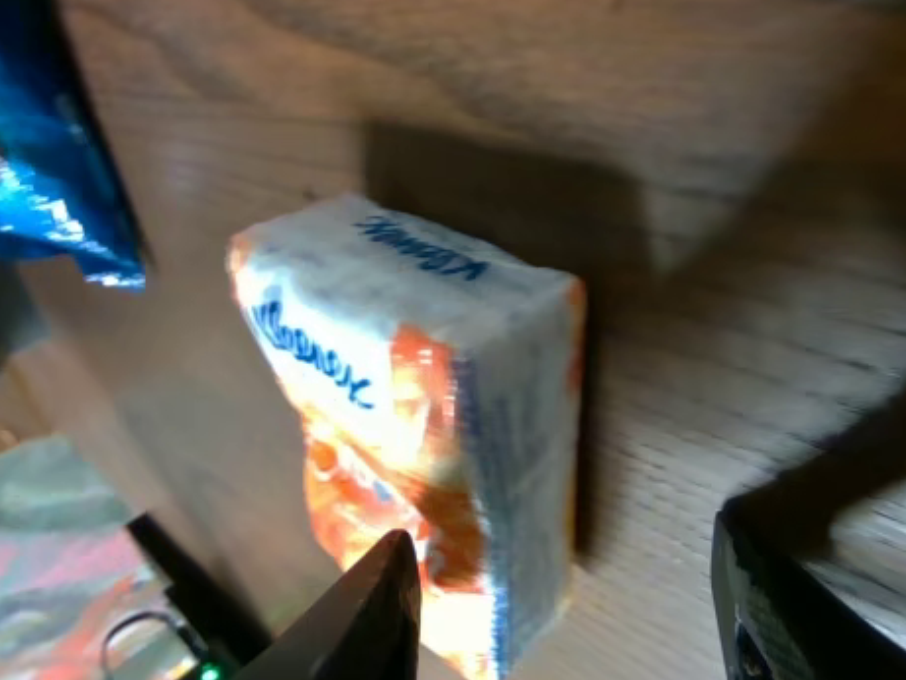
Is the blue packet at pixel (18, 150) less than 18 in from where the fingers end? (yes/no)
yes
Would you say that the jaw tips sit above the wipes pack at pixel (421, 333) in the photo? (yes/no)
no
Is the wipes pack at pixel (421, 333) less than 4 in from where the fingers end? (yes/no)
yes
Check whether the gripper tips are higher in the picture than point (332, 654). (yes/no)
yes
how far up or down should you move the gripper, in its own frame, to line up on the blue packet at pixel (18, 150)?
up: 1.8 in
